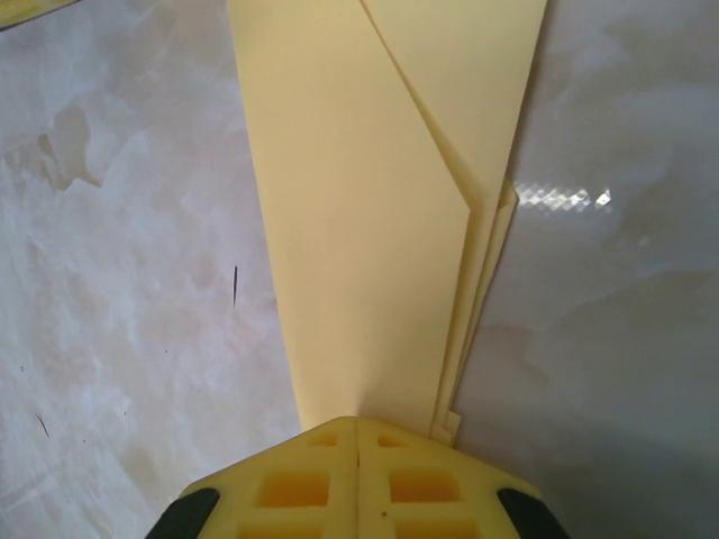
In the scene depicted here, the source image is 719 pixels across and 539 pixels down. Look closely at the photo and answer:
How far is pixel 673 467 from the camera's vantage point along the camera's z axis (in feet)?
0.206

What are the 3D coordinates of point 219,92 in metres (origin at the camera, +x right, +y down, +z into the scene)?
(-0.033, -0.042, 0.102)

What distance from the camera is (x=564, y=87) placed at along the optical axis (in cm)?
6.3

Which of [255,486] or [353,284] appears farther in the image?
[353,284]

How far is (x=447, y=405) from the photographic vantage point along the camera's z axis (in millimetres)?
81

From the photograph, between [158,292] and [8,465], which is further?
[8,465]

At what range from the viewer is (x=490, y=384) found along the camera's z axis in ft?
0.251

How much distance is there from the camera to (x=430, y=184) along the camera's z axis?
2.94 inches

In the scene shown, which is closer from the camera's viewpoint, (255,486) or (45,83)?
(255,486)

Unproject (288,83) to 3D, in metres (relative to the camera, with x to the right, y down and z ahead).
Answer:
(-0.014, -0.038, 0.088)

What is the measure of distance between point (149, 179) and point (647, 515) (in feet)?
0.438

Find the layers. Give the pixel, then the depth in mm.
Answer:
(360, 225), 84 mm

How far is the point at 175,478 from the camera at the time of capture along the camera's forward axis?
0.144m

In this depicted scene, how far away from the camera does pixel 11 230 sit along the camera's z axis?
0.189 m

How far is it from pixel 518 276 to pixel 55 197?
0.540 ft

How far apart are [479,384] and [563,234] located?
0.030m

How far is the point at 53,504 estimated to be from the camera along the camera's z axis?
0.718 feet

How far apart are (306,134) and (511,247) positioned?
4.6 cm
